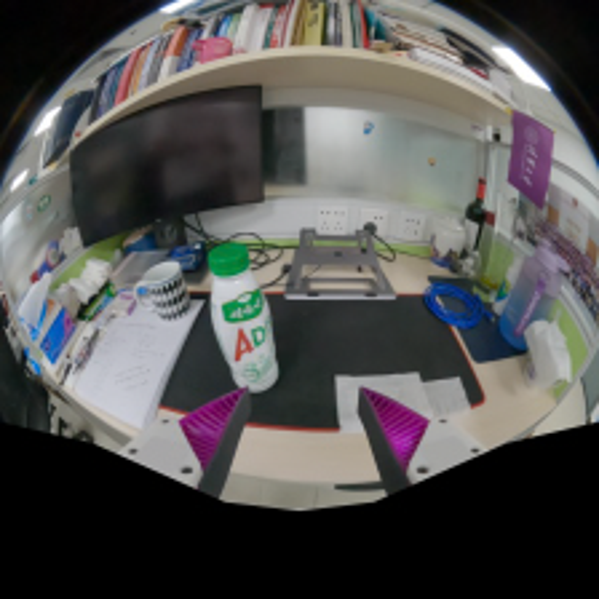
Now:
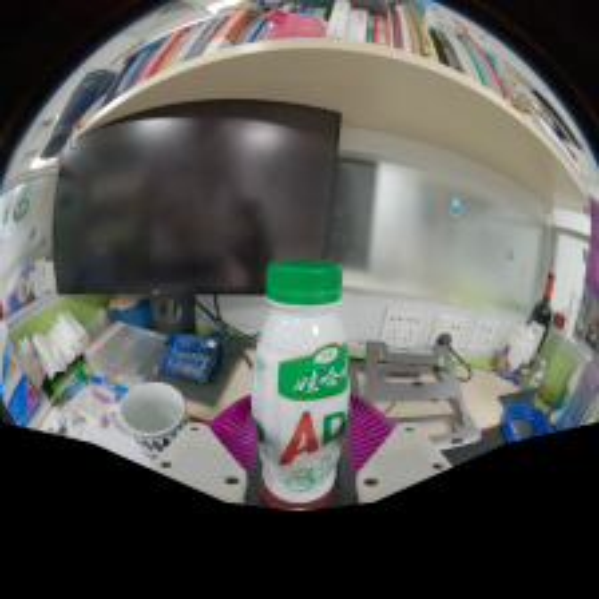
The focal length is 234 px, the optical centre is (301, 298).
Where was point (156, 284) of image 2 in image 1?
[154, 218]
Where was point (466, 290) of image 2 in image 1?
[387, 189]
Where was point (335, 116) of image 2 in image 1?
[257, 88]
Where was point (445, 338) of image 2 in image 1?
[369, 226]
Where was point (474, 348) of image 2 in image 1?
[404, 238]
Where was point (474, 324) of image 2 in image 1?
[398, 216]
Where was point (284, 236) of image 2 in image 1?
[233, 169]
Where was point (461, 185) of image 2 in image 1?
[372, 111]
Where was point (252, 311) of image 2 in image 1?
[224, 223]
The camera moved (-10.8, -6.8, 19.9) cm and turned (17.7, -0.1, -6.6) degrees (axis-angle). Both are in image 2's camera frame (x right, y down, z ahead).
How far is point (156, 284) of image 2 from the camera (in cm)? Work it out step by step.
In image 1: (154, 218)
Lens distortion: too large to triangulate
Depth: about 33.0 cm
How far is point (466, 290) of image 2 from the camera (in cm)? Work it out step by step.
In image 1: (387, 189)
Lens distortion: too large to triangulate
Depth: about 42.9 cm
